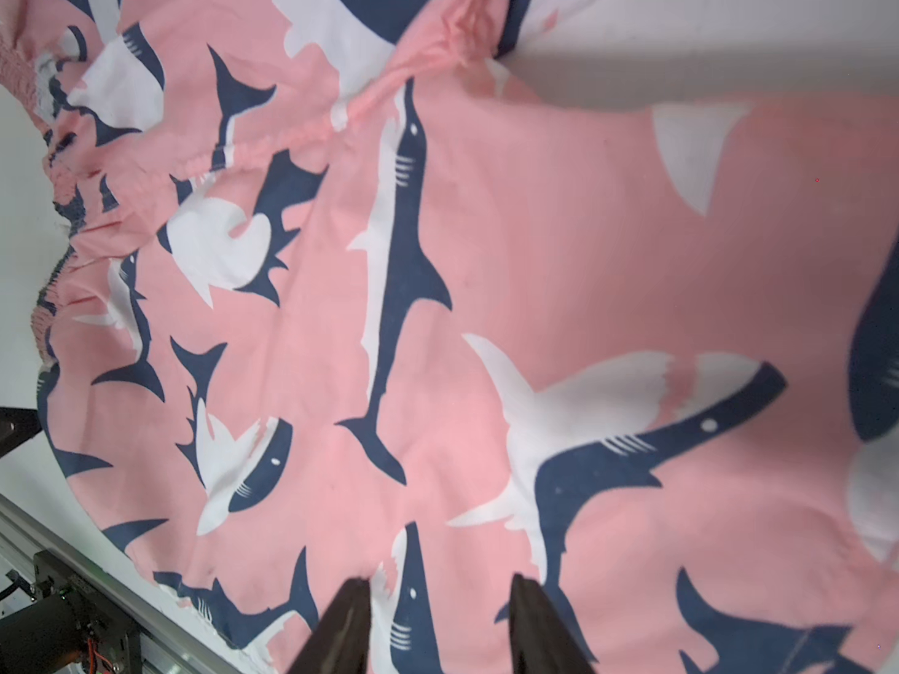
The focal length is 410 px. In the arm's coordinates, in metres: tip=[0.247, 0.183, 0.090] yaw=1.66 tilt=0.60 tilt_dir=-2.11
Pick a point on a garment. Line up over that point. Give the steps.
Garment: pixel (447, 333)
Spot straight below the gripper: (529, 480)
Gap right in the image ≈ -0.036 m
Gap up in the image ≈ 0.053 m
Image right, in the arm's axes = (cos(yaw), sin(yaw)) = (cos(1.66), sin(1.66)) = (-0.089, 0.996)
Image up, in the arm's axes = (-sin(yaw), cos(yaw)) = (-0.996, -0.089)
Move = gap right × image right + gap up × image up = -0.036 × (-0.089, 0.996) + 0.053 × (-0.996, -0.089) = (-0.050, -0.041) m
Goal = tip + move = (0.247, 0.183) + (-0.050, -0.041) = (0.197, 0.142) m
Length of the move = √((-0.050)² + (-0.041)²) = 0.065 m
Lined up before the move (within 0.02 m)? 0.065 ≥ 0.02, so no
